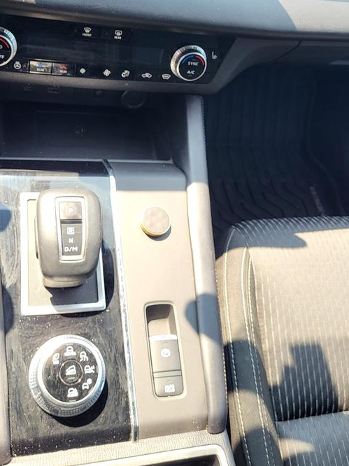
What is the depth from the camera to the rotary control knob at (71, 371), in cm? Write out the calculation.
Opposite edges: (67, 334), (67, 418)
True size across the view: about 7.9 cm
Size in pixels = 418 - 334 = 84 px
Focal length: about 500 px
Depth = focal length * true size / size in pixels = 500 * 7.9 / 84 = 47.0 cm
